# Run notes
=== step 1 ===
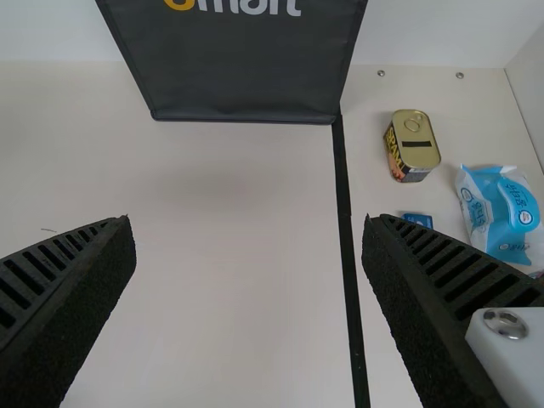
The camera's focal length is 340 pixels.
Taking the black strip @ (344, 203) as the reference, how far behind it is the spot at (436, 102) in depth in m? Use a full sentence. Relative to the black strip @ (344, 203), the spot at (436, 102) is further back by 0.082m.
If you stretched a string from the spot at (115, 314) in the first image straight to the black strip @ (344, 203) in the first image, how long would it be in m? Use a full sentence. The vector from the spot at (115, 314) in the first image to the black strip @ (344, 203) in the first image has a length of 0.334m.
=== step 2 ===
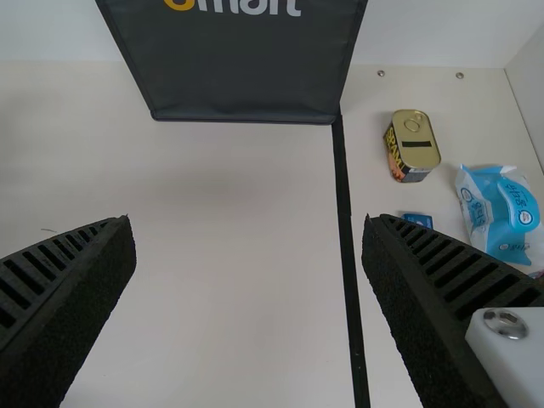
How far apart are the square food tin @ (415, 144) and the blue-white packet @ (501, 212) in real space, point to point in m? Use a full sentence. From the square food tin @ (415, 144) to the blue-white packet @ (501, 212) it is 0.139m.
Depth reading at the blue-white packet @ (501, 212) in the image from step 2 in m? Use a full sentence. The range from the camera to the blue-white packet @ (501, 212) in the image from step 2 is 0.416m.
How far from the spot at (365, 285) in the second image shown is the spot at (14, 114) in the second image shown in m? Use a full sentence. Between the spot at (14, 114) in the second image shown and the spot at (365, 285) in the second image shown, the distance is 0.598m.
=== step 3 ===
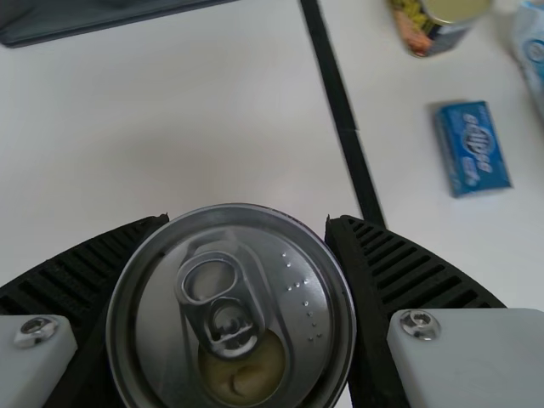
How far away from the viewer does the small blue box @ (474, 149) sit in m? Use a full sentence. In this image, the depth of the small blue box @ (474, 149) is roughly 0.270m.
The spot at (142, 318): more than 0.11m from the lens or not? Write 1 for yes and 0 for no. 0
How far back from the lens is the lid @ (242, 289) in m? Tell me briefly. The z-distance from the camera to the lid @ (242, 289) is 0.077m.
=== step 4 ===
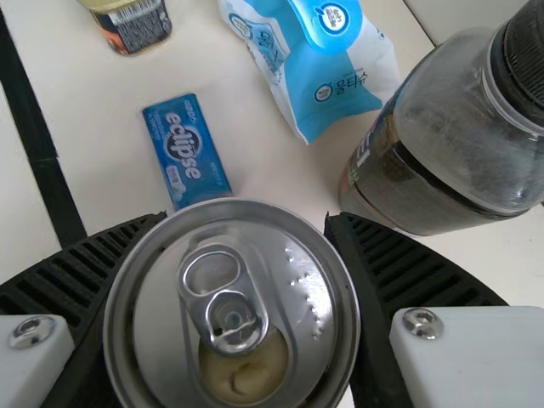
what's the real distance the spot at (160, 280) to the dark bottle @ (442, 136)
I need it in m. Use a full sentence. The straight-line distance between the spot at (160, 280) and the dark bottle @ (442, 136) is 0.104m.
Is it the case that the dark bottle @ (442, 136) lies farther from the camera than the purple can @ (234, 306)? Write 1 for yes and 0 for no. 1
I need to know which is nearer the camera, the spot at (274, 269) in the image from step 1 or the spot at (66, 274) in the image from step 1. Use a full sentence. Depth-wise, of the spot at (274, 269) in the image from step 1 and the spot at (66, 274) in the image from step 1, the nearer is the spot at (66, 274) in the image from step 1.
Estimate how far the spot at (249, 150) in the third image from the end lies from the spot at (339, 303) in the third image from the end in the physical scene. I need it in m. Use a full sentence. Going straight from the spot at (339, 303) in the third image from the end to the spot at (249, 150) in the third image from the end covers 0.257m.
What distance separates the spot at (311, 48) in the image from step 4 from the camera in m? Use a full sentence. The distance from the camera to the spot at (311, 48) in the image from step 4 comes out to 0.197m.
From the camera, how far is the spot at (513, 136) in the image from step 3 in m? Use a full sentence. The photo places the spot at (513, 136) in the image from step 3 at a depth of 0.292m.
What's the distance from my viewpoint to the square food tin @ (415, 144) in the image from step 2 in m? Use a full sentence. Along the camera's viewing axis, the square food tin @ (415, 144) in the image from step 2 is 0.471m out.
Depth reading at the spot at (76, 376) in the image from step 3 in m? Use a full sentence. Seen from the camera, the spot at (76, 376) in the image from step 3 lies at a depth of 0.063m.
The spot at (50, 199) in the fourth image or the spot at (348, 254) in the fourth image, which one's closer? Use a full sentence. Checking the spot at (348, 254) in the fourth image against the spot at (50, 199) in the fourth image, the one with less depth is the spot at (348, 254) in the fourth image.
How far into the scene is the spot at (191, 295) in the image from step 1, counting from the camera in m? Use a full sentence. The distance between the lens and the spot at (191, 295) in the image from step 1 is 0.421m.
